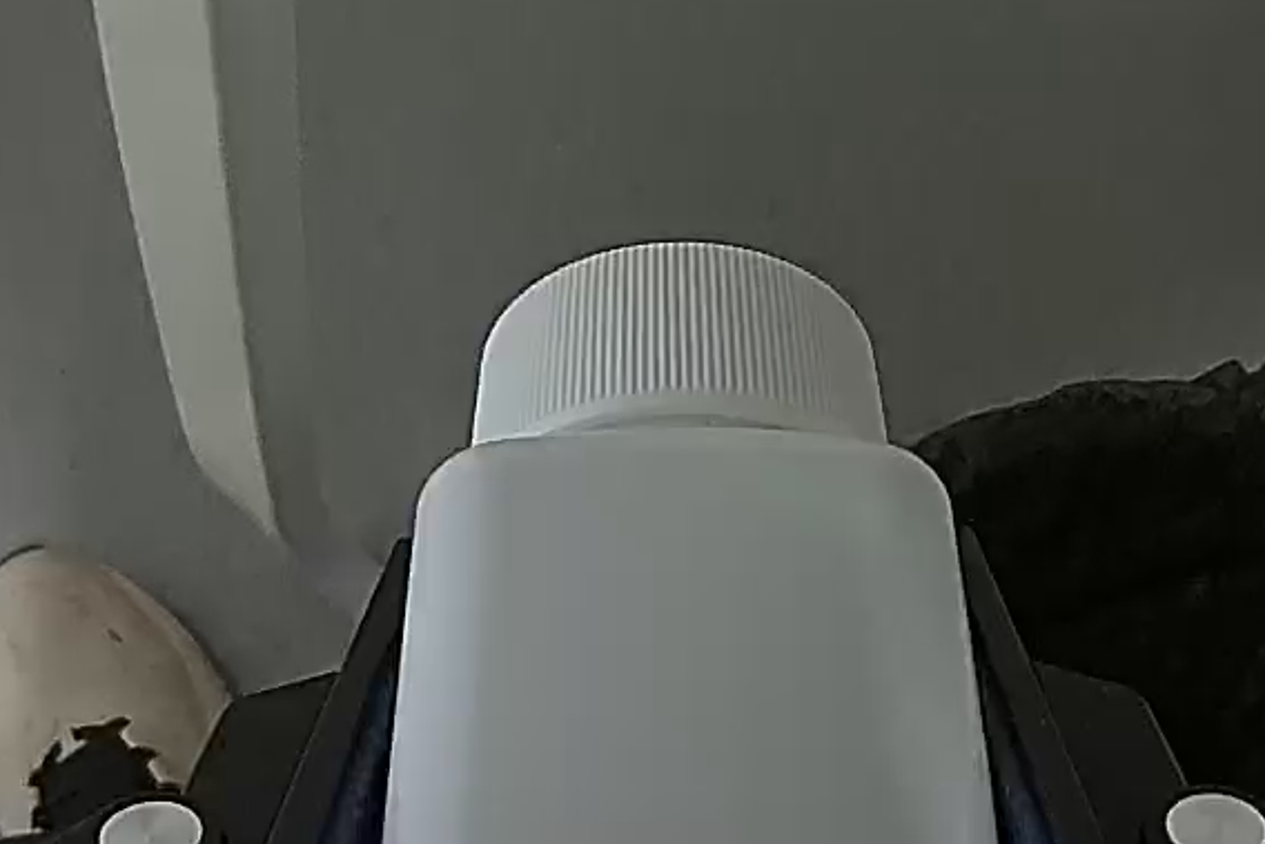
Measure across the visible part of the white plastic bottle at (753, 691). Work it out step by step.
Physical span: about 3.7 cm
Opposite edges: (398, 696), (977, 689)
Span in the image = sqrt((977 - 398)^2 + (696 - 689)^2) = 579 px
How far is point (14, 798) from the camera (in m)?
0.44
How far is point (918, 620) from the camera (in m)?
0.09
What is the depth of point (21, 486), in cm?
55.0
